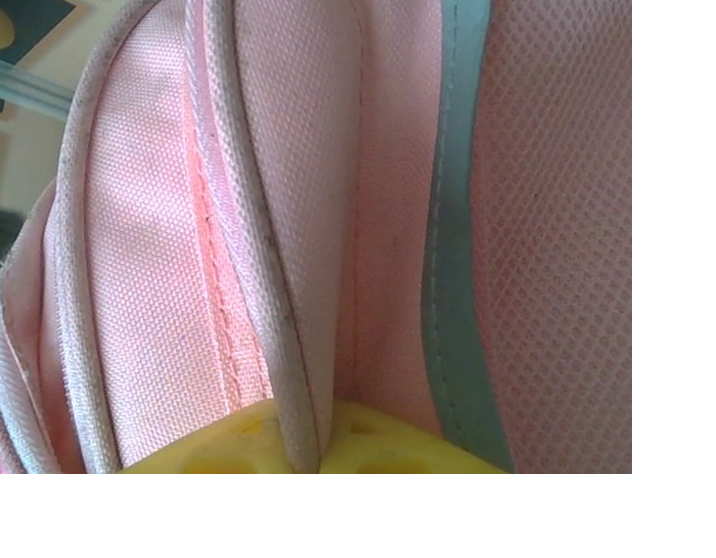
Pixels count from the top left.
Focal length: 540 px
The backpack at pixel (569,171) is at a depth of 3.7 inches.
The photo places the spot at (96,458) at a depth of 3.8 inches.
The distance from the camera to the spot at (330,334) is 3.1 inches.
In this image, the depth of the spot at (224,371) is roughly 3.6 inches.
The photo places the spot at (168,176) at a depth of 3.9 inches.
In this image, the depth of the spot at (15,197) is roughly 31.3 inches.
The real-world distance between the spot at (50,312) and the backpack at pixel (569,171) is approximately 4.1 inches.
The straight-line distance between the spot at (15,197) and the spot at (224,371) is 32.7 inches.
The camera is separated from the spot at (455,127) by 3.6 inches.
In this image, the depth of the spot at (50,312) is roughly 4.3 inches.
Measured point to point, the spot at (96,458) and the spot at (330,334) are 2.1 inches apart.
